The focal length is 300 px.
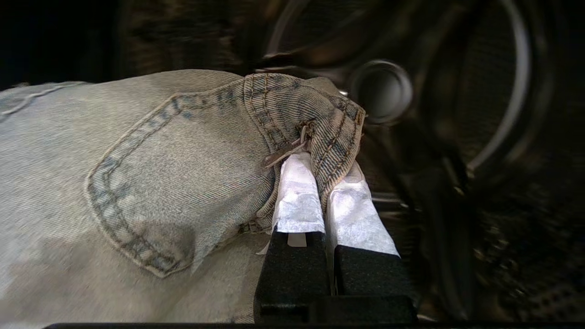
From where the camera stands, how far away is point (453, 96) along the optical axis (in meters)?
0.43

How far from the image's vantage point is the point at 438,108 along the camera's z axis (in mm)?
433

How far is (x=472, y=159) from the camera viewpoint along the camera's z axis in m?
0.44
